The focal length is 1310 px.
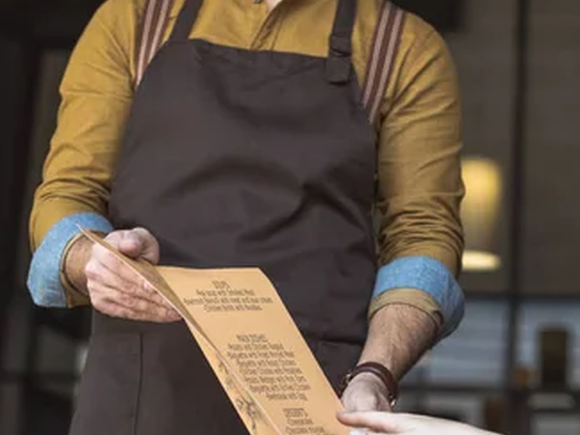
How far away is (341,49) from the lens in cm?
164

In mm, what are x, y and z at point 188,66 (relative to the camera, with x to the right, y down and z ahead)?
(-125, -185, 1612)

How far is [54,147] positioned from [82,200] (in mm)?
109

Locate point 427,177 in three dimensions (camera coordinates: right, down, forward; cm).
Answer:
(17, -5, 165)

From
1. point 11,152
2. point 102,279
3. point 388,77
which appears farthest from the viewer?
point 11,152

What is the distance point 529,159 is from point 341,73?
22.8 feet

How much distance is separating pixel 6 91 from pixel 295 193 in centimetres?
586

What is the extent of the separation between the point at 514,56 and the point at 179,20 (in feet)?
23.1

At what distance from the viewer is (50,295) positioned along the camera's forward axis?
152 cm

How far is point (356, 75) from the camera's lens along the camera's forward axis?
1635 millimetres

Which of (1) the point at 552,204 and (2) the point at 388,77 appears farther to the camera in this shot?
(1) the point at 552,204

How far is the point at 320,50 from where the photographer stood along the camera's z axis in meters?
1.66

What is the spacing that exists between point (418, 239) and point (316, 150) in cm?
17

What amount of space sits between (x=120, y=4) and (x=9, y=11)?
5.68m

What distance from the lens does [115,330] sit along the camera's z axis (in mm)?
1524

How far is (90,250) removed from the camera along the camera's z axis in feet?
4.75

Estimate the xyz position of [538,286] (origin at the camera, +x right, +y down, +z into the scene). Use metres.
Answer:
(1.63, 0.45, 8.55)

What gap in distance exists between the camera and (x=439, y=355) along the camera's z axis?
8361 mm

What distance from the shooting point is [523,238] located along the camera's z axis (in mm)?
8373

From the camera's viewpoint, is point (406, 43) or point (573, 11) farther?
point (573, 11)

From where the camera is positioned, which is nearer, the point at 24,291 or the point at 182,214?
the point at 182,214

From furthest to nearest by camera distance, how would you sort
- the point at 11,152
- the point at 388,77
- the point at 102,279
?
the point at 11,152, the point at 388,77, the point at 102,279

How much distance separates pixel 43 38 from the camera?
7257 mm
